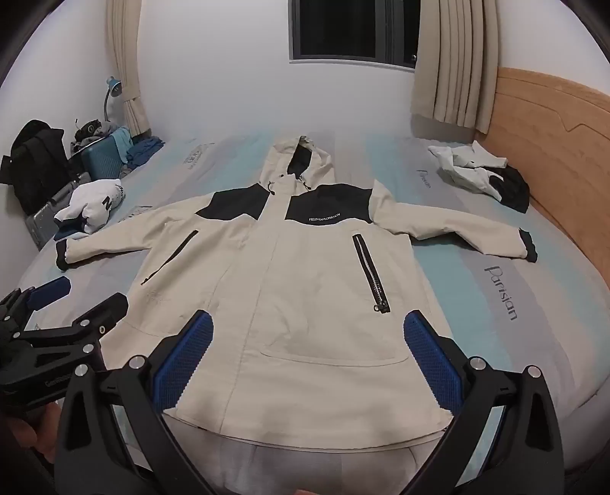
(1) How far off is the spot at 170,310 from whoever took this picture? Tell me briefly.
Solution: Somewhere near 13.2 inches.
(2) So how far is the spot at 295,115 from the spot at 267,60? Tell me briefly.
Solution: It comes to 13.9 inches.
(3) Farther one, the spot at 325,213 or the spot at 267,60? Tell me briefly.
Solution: My answer is the spot at 267,60.
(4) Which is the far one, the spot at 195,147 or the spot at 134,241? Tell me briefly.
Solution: The spot at 195,147, I'd say.
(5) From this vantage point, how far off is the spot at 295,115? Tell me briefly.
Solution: I'd estimate 43.6 inches.
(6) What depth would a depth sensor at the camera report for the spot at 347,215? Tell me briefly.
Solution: Somewhere near 21.8 inches.
